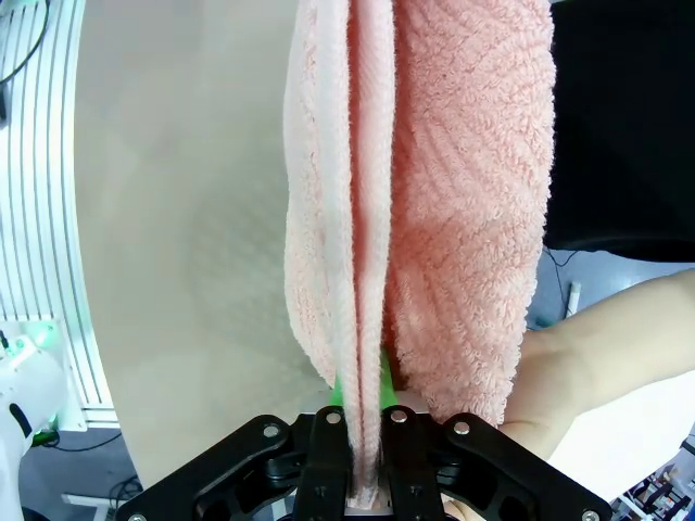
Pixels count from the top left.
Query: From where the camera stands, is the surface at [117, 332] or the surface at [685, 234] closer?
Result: surface at [685, 234]
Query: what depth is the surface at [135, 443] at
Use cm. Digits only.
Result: 51.8
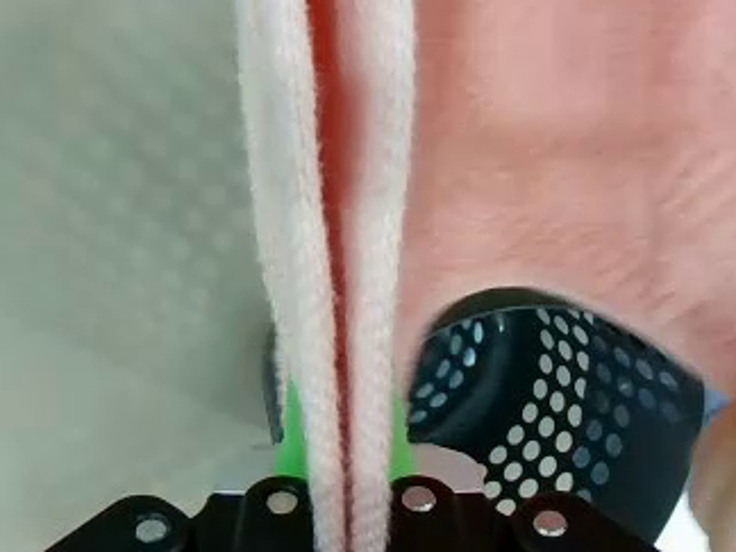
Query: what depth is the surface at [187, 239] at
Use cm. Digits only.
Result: 52.0
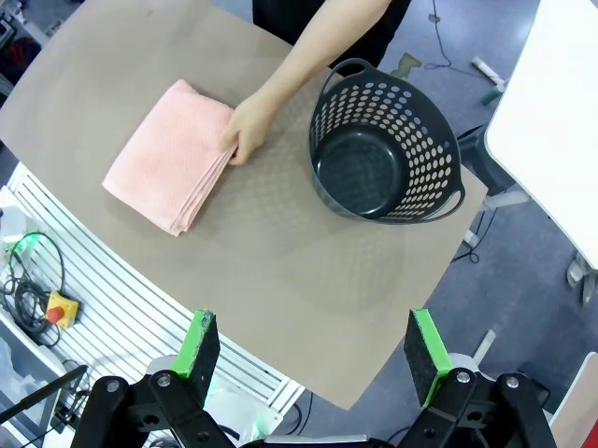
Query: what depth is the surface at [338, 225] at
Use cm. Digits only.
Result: 68.0
